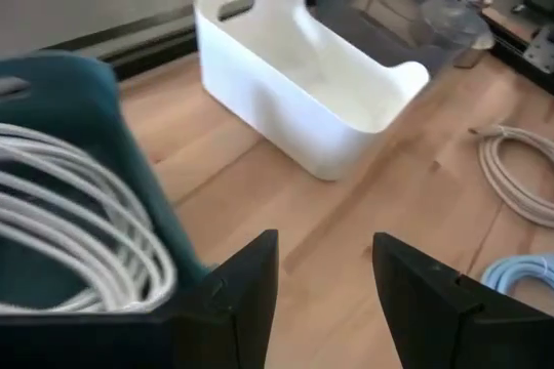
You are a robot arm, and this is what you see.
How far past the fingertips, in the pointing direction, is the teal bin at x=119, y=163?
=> The remaining forward travel before the fingers are even with the teal bin at x=119, y=163 is 0.146 metres.
